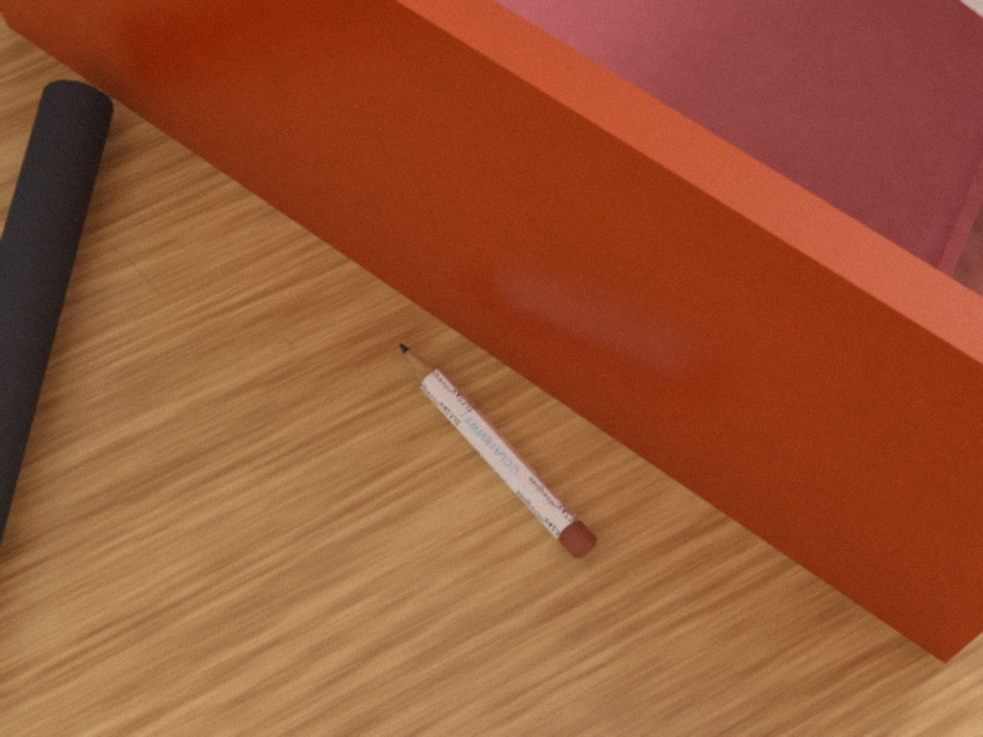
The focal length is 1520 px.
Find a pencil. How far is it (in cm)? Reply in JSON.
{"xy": [502, 457], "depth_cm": 48.8}
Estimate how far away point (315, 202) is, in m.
0.506
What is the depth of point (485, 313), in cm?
48.5
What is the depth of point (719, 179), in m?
0.343
